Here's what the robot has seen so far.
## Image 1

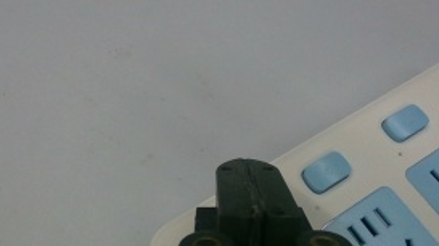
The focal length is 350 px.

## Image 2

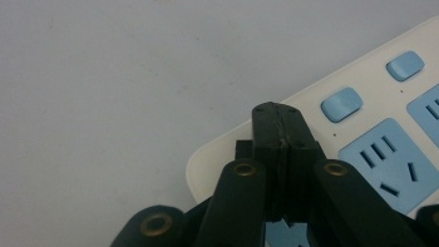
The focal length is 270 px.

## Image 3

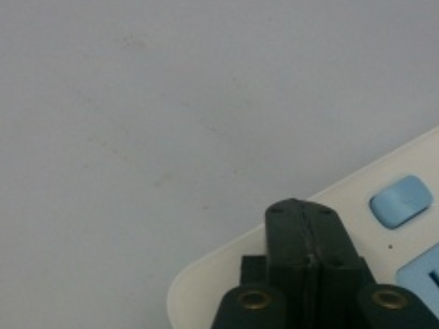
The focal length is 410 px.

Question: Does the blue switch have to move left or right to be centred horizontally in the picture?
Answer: left

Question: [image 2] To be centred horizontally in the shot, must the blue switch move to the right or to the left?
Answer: left

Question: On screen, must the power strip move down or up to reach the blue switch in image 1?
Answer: up

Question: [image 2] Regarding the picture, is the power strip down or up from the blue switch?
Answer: down

